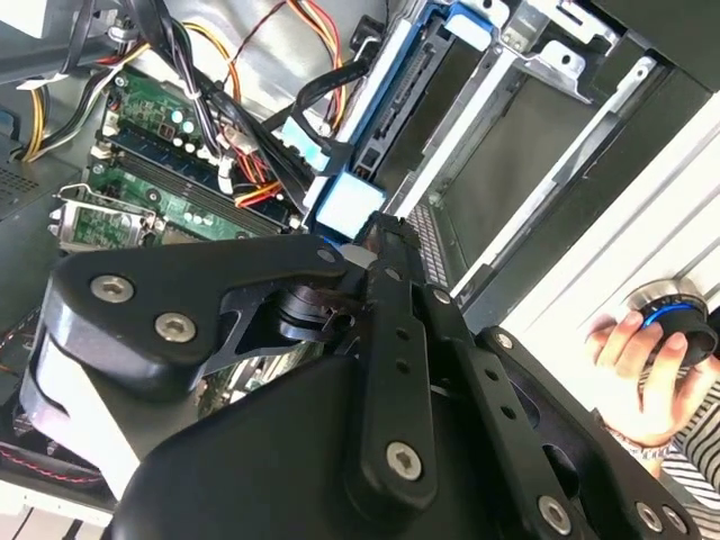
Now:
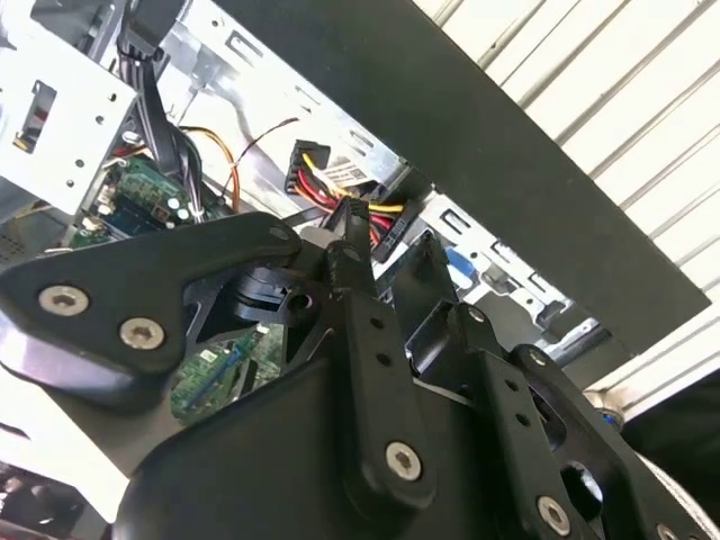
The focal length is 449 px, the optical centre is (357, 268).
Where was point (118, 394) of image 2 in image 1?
on the gripper
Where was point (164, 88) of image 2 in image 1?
out of view
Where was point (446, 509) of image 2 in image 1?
on the gripper
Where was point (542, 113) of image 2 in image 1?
out of view
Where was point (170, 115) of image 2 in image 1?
out of view
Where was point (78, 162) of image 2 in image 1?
out of view
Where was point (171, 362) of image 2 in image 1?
on the gripper
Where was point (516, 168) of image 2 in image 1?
out of view
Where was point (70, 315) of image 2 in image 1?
on the gripper
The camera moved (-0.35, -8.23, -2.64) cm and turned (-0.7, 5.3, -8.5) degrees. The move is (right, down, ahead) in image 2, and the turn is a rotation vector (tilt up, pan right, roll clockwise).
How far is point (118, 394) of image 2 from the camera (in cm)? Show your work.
In image 1: it moves with the camera, so can't triangulate
Depth ≈ 6.3 cm
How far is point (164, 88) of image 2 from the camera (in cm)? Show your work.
In image 1: out of view, so can't triangulate
Depth ≈ 24.7 cm
